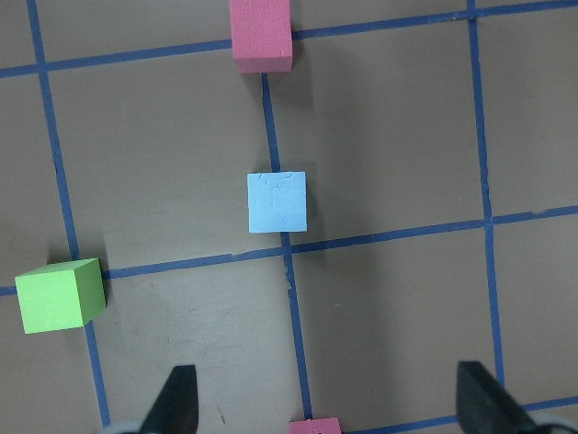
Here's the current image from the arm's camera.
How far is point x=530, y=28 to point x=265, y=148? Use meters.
Roughly 0.332 metres

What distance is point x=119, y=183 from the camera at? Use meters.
Roughly 0.483 metres

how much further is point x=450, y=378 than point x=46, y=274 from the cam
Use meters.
Roughly 0.089 metres

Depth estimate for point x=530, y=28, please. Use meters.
Roughly 0.480 metres

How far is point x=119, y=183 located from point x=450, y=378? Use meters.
Roughly 0.456 metres

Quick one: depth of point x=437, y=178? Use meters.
Roughly 0.493 metres

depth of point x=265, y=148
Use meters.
Roughly 0.485 metres

